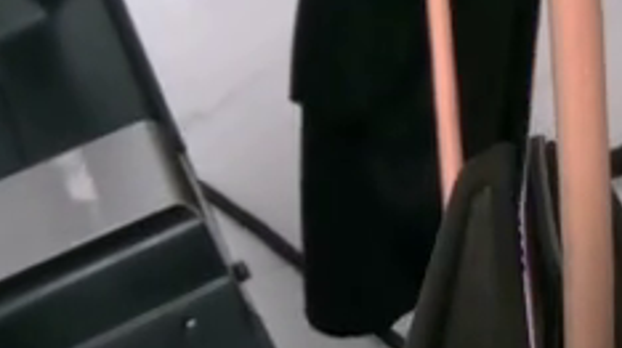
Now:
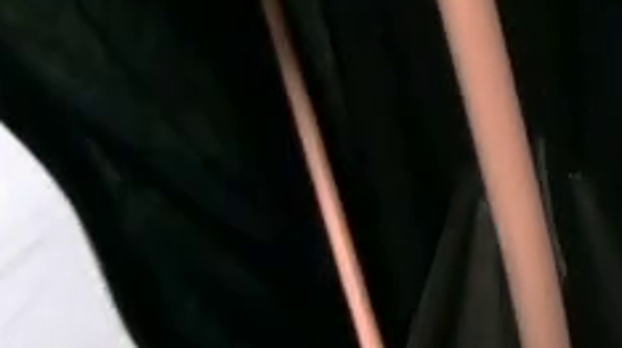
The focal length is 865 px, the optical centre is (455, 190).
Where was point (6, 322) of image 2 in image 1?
out of view
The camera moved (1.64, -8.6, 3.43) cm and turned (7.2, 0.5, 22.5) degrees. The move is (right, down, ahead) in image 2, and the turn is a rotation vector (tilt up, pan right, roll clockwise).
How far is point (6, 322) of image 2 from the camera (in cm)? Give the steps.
Match in image 1: out of view, so can't triangulate
Estimated depth ≈ 135.1 cm
